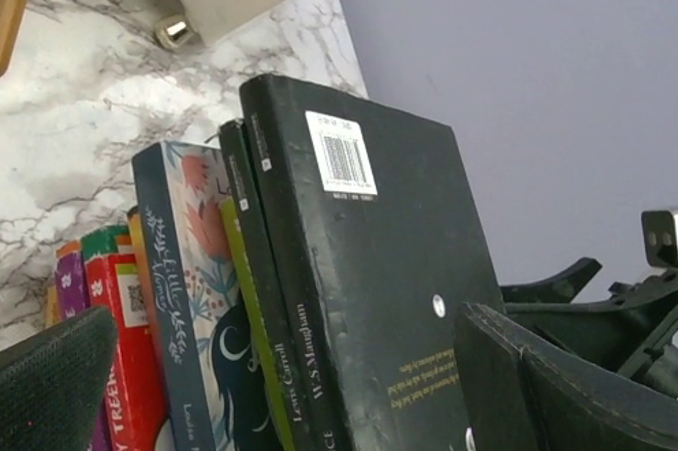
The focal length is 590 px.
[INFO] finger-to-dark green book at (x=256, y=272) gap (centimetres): 7.0
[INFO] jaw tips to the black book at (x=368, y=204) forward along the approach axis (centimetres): 8.0
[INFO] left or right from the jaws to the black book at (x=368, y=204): right
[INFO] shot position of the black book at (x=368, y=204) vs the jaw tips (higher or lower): higher
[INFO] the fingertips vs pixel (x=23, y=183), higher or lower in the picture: lower
